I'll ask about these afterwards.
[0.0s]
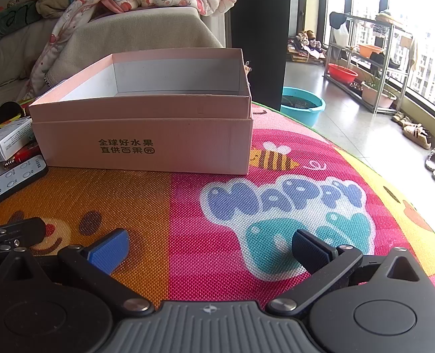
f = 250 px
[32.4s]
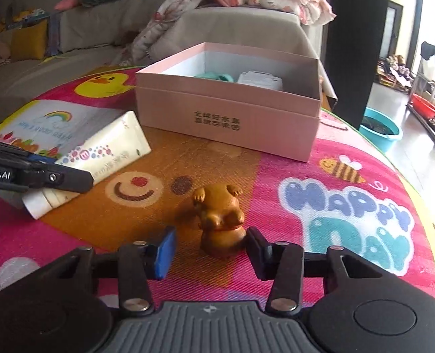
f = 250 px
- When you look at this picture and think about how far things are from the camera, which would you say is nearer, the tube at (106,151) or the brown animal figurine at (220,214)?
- The brown animal figurine.
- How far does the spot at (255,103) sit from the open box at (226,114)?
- 1.2 inches.
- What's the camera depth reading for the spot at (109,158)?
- 8.0 inches.
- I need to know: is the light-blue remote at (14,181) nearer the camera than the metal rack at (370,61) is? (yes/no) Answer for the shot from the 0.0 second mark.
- Yes.
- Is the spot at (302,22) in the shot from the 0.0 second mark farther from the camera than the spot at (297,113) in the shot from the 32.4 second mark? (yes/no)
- Yes.
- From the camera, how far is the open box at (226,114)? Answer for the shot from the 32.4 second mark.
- 9.5 inches.
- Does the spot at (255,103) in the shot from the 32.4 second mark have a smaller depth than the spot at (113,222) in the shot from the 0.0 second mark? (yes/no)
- No.
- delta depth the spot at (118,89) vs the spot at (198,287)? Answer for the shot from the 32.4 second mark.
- 9.6 inches.
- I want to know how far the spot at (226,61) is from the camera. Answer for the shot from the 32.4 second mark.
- 15.4 inches.
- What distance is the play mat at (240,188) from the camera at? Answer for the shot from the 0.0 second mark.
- 7.6 inches.
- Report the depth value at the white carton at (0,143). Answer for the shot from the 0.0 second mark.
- 7.4 inches.
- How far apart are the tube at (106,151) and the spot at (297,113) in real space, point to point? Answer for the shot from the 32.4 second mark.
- 6.8 inches.
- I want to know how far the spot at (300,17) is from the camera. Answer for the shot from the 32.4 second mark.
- 19.0 inches.
